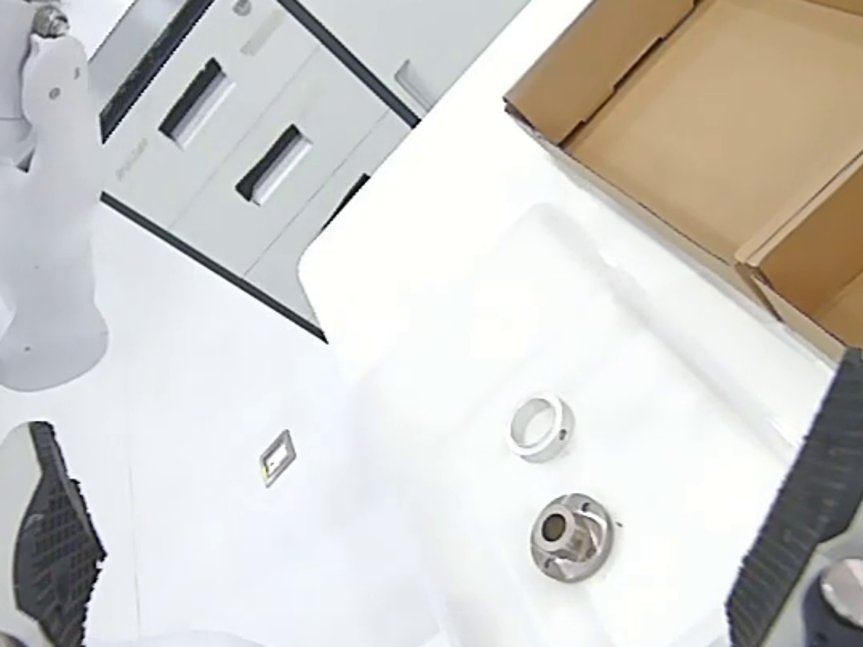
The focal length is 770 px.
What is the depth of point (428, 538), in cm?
58.0
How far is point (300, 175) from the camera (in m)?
1.111
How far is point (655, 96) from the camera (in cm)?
62.4
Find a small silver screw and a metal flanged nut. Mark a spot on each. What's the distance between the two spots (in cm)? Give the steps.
Small silver screw: pixel (858, 593), depth ≈ 7.3 cm
Metal flanged nut: pixel (573, 534), depth ≈ 46.2 cm
Offset in the image plane ≈ 7.7 cm
Depth offset = 46.2 − 7.3 = 38.9 cm
Distance = √(offset in the image plane² + depth offset²) = √(7.7² + 38.9²) = 39.7 cm
